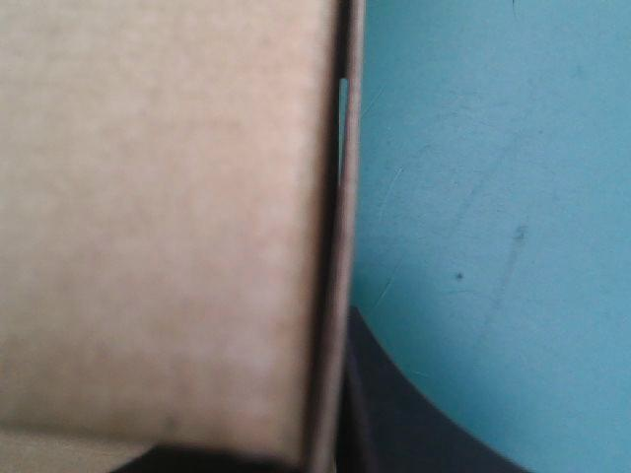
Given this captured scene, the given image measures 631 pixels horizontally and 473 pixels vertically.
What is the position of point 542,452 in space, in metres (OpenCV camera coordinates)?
(0.103, 0.108, 0.223)

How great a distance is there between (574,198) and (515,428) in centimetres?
11.5

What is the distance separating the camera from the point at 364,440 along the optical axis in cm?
6.8

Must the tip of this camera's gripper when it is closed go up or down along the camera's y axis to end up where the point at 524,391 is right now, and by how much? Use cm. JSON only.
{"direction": "down", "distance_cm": 5.2}

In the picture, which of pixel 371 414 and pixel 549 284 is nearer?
pixel 371 414

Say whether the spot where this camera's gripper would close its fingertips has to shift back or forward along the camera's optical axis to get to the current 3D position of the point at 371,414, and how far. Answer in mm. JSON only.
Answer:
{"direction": "back", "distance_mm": 48}

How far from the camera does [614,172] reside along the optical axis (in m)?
0.246

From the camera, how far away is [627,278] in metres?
0.232

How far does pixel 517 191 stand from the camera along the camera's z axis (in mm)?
256

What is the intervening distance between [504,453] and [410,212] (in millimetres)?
124

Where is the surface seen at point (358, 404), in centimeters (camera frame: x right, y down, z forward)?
(0.7, 3.0, 7.8)

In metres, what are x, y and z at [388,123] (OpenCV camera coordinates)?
(0.044, -0.053, 0.285)

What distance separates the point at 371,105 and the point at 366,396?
0.764 ft

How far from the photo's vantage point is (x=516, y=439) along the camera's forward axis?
8.92 inches

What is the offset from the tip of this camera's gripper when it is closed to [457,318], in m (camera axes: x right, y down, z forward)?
(0.071, 0.021, 0.124)

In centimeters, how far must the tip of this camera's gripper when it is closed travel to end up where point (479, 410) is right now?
14.9

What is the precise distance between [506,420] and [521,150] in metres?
0.136

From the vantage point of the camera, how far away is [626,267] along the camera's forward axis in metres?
0.234

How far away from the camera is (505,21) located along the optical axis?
0.282 m

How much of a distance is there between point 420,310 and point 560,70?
0.151 metres

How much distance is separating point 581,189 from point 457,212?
6.0 centimetres

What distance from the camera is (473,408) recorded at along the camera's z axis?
23.4cm

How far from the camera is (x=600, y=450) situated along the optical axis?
217 mm

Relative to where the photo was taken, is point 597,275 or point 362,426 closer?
point 362,426

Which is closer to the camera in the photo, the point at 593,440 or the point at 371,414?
the point at 371,414
